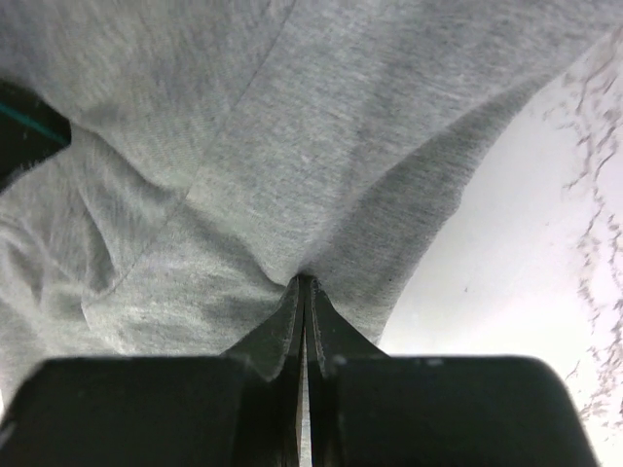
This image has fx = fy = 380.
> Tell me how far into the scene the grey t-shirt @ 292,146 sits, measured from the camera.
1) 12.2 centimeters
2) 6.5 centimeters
1
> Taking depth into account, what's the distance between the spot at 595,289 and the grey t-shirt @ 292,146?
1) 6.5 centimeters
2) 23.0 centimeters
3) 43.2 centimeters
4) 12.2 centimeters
4
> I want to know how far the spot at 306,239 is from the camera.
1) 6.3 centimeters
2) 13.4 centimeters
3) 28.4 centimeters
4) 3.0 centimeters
2
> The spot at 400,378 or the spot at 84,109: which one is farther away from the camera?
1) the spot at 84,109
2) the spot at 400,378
1
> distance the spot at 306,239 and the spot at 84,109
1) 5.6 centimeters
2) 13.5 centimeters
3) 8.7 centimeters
3
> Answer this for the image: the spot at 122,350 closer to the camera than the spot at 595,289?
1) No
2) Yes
1
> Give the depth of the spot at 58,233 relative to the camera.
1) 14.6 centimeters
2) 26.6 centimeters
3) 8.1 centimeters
1
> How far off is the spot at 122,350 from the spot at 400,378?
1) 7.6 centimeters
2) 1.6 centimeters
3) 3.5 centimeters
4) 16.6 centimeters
4
